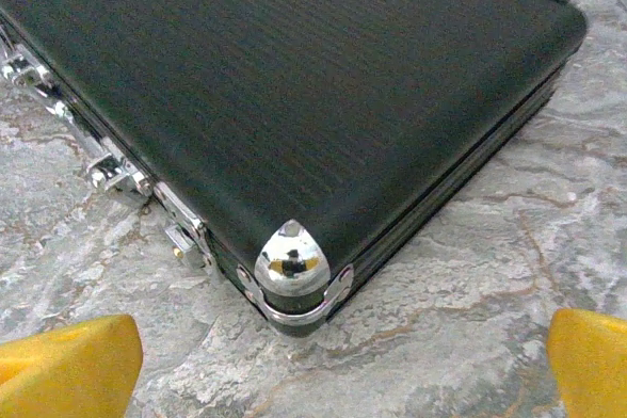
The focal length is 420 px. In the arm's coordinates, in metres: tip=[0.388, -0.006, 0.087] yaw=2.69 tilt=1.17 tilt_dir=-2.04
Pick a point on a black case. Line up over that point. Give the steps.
Black case: pixel (274, 58)
Spot straight below the gripper: (339, 410)
Gap right in the picture ~ -0.025 m
Gap up in the picture ~ 0.107 m
Picture right, in the arm's axes = (cos(yaw), sin(yaw)) = (cos(2.69), sin(2.69)) = (-0.900, 0.436)
Picture up, in the arm's axes = (-sin(yaw), cos(yaw)) = (-0.436, -0.900)
Move = gap right * picture right + gap up * picture up = -0.025 * (-0.900, 0.436) + 0.107 * (-0.436, -0.900) = (-0.024, -0.107) m
New position = tip + move = (0.388, -0.006) + (-0.024, -0.107) = (0.364, -0.113) m
Distance to move = sqrt((-0.024)**2 + (-0.107)**2) = 0.110 m
Lined up before the move (within 0.02 m)? 0.110 >= 0.02, so no
